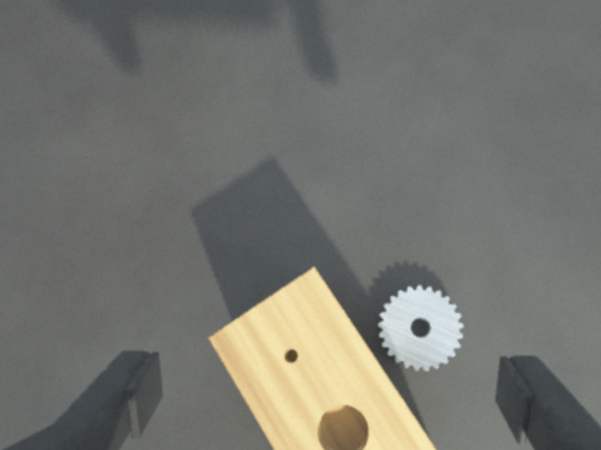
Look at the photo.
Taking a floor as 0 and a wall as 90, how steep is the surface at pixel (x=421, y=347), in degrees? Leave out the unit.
0
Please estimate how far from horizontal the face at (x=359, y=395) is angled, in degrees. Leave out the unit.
0
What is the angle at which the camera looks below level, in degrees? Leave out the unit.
75
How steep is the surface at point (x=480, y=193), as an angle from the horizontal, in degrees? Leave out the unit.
0
